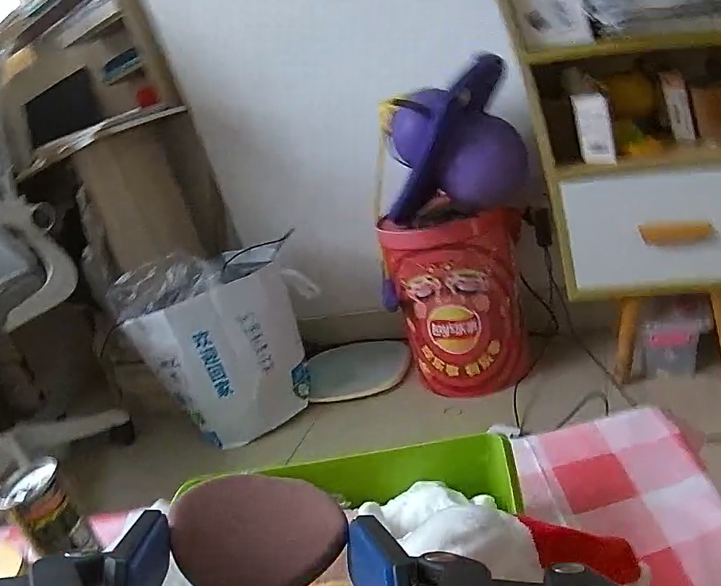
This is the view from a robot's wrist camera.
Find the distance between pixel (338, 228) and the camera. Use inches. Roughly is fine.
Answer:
~54 in
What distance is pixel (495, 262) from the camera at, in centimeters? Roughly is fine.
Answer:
~106 cm
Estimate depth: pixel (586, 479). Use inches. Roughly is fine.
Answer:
~16 in
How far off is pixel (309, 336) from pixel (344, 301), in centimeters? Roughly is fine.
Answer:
~13 cm
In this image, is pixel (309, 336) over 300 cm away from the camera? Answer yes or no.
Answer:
no
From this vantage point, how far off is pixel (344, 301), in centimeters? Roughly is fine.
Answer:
~144 cm
